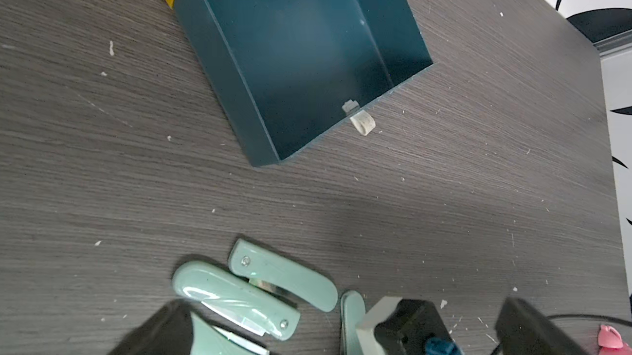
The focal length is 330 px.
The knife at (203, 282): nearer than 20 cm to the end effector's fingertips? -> Yes
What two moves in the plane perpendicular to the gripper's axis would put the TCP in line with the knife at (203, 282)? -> 9.3 cm to the left / 9.6 cm down
